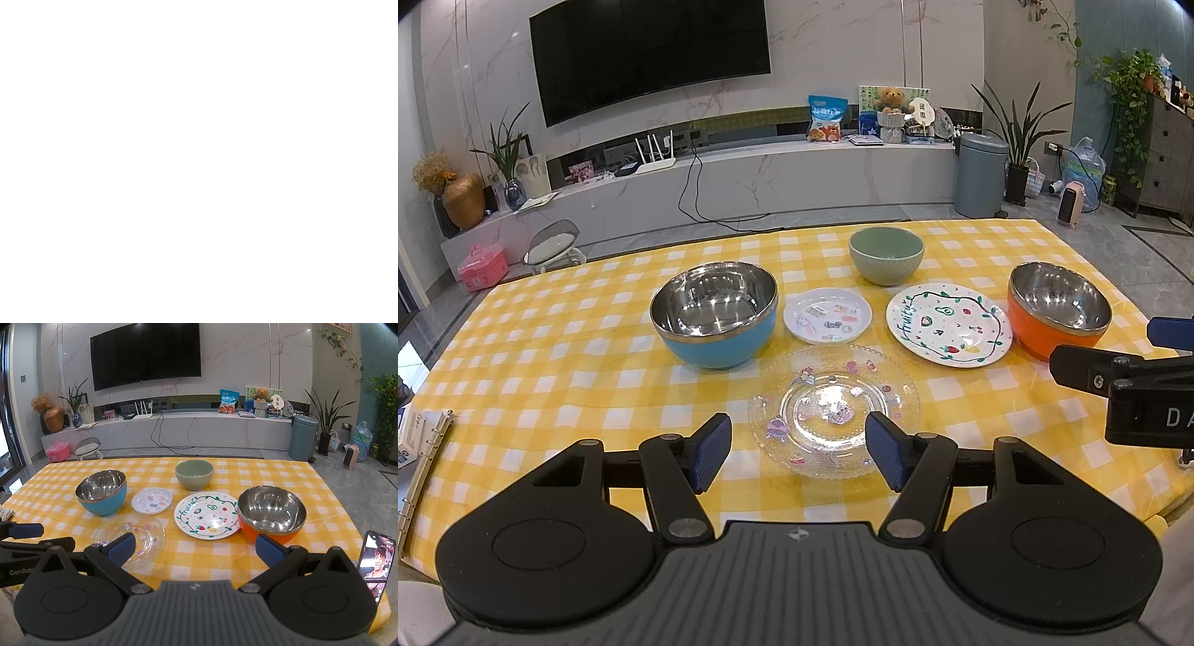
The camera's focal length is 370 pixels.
Q: Determine whether the spot at (763,264) is positioned farther from the camera than the blue bowl at pixel (714,315). Return JSON.
A: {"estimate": true}
Q: depth of the spot at (903,232)
Answer in centimetres. No need to be exact. Return JSON.
A: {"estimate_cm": 48}
Q: Give me the range from the camera to the small plate at pixel (827,315). Answer in centimetres. No need to be exact. Return JSON.
A: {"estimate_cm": 43}
Q: camera to the fruit plate at pixel (949,324) distance pls
Answer in centimetres. No need to be exact. Return JSON.
A: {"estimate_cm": 40}
Q: The orange bowl at pixel (1059,310): less than 20 centimeters from camera? Return JSON.
A: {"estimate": false}
